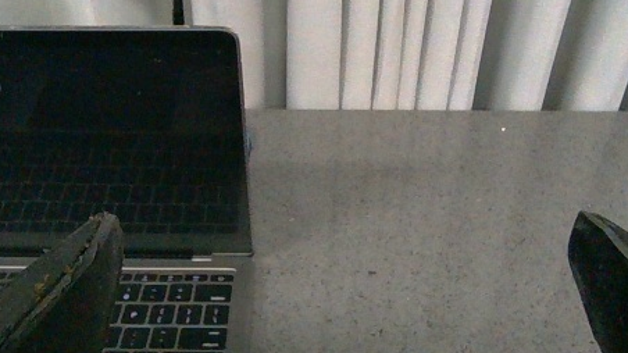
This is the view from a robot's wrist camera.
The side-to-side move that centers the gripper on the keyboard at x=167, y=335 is 9.2 cm to the left.
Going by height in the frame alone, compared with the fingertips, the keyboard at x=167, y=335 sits lower.
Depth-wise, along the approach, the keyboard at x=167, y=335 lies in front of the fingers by 17.0 cm.
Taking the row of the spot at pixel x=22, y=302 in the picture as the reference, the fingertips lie above it.
